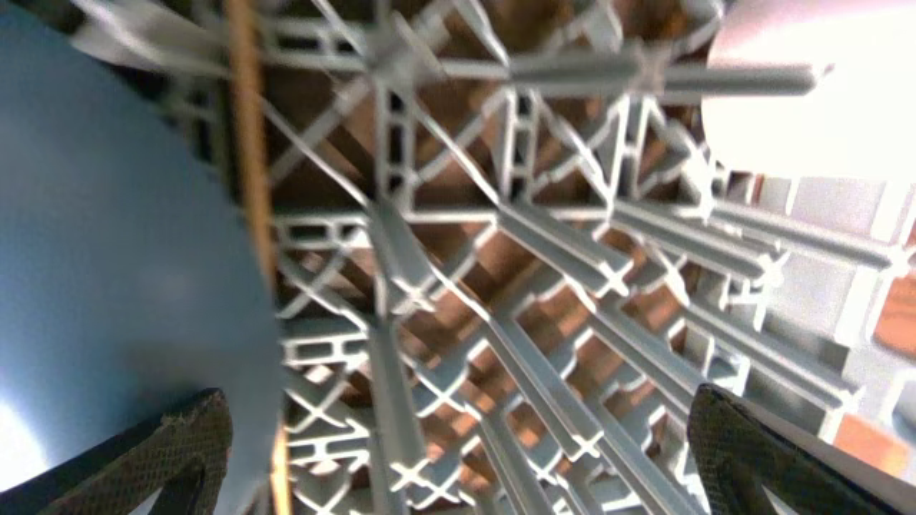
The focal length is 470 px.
If the items were listed from top to bottom as they appear in the image, would the rack lattice @ <574, 245> come after the wooden chopstick @ <246, 143>?
Answer:
yes
Working left-to-right across the frame, which of the rack lattice @ <574, 245> and the wooden chopstick @ <246, 143> gets handled last, the wooden chopstick @ <246, 143> or the rack lattice @ <574, 245>?
Answer:
the rack lattice
Tapping the bowl @ <116, 286> on its right edge sends it which way, toward the centre or away from the centre of the image?
Answer:
away from the centre
Tap the rack lattice @ <574, 245> on its left side, camera view. Does the rack lattice @ <574, 245> end up closer or farther, relative to the wooden chopstick @ <246, 143>?
Answer:
farther
